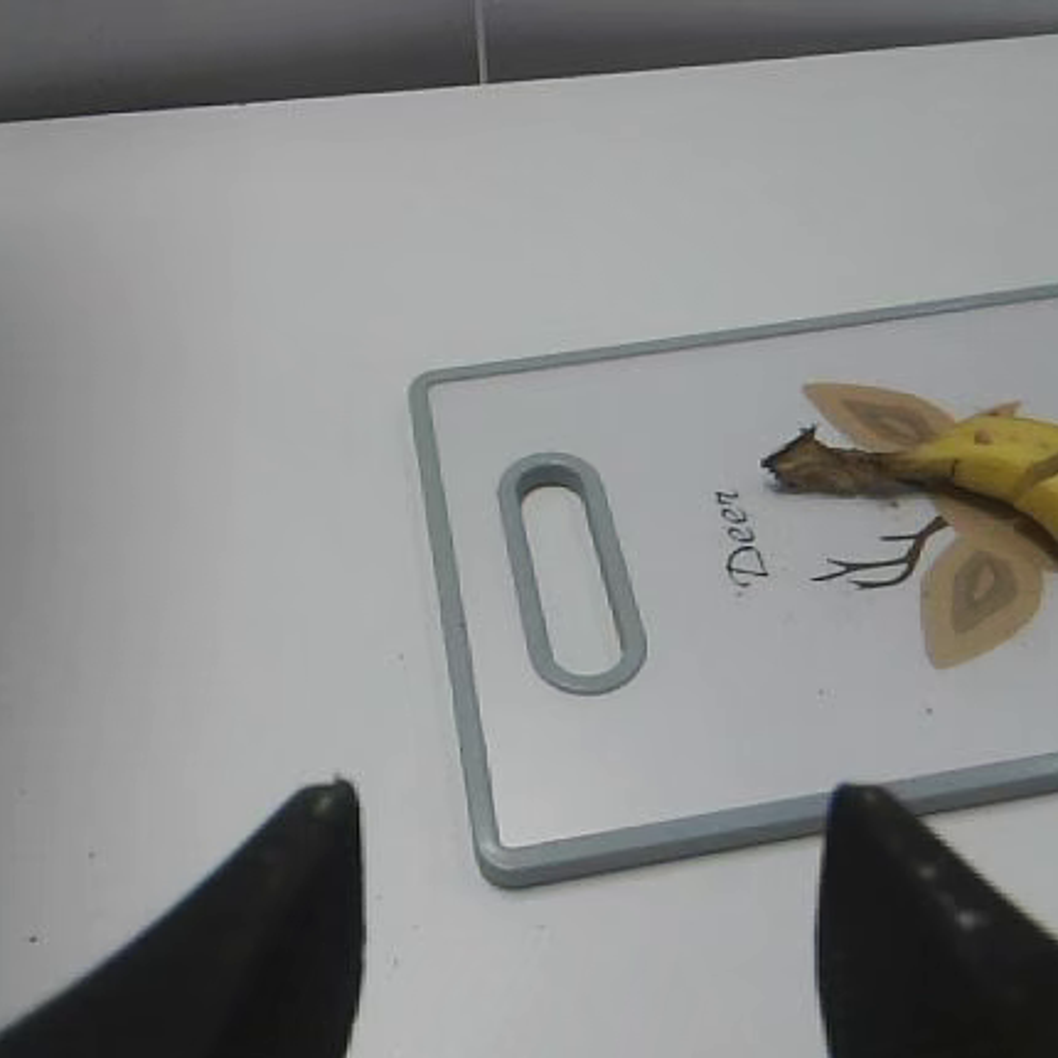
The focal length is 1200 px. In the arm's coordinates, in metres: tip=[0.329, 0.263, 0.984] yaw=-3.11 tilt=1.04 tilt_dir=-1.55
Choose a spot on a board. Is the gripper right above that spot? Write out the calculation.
Board: at (490, 850)
Where the gripper would land: below the image
Gap right in the image ≈ -0.021 m
Gap up in the image ≈ 0.108 m
Image right, in the arm's axes = (cos(yaw), sin(yaw)) = (cos(-3.11), sin(-3.11)) = (-1.000, -0.032)
Image up, in the arm's axes = (-sin(yaw), cos(yaw)) = (0.032, -1.000)
Move = gap right × image right + gap up × image up = -0.021 × (-1.000, -0.032) + 0.108 × (0.032, -1.000) = (0.024, -0.107) m
Target = tip + move = (0.329, 0.263) + (0.024, -0.107) = (0.353, 0.156) m
Length of the move = √(0.024² + (-0.107)²) = 0.110 m
Lined up (within 0.02 m)? 0.110 ≥ 0.02, so no
